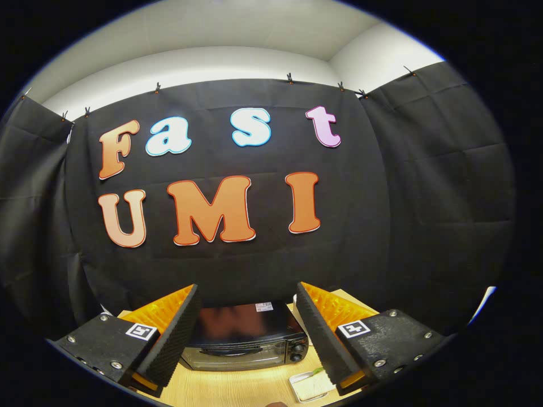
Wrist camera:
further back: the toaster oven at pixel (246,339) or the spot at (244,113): The spot at (244,113)
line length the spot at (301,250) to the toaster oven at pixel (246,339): 535 millimetres
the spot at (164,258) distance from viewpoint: 660 millimetres
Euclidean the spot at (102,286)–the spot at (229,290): 736 millimetres
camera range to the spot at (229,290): 715 millimetres
